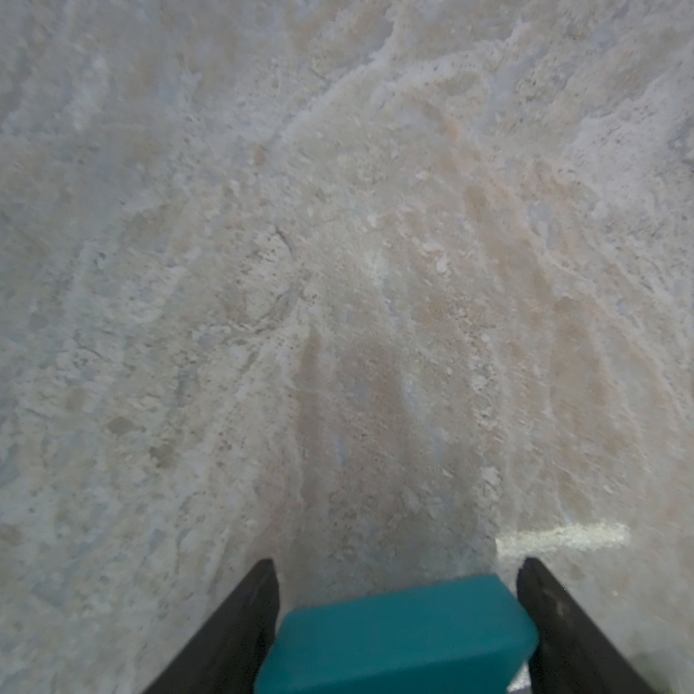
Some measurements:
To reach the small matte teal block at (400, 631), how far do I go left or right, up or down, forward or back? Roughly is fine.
0 cm right / 0 cm down / 1 cm back
